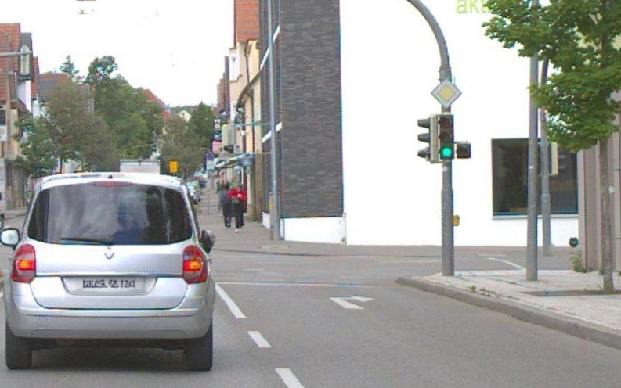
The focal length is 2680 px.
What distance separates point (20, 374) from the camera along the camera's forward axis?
2220 cm

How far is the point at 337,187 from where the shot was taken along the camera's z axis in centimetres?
7857

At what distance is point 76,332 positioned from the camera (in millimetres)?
20219

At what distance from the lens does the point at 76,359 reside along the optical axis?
20621 mm

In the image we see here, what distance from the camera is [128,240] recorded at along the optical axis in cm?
2036

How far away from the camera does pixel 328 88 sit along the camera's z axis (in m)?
78.5

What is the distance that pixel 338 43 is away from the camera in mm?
78584

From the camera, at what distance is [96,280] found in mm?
20239

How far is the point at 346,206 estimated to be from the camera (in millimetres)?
78572
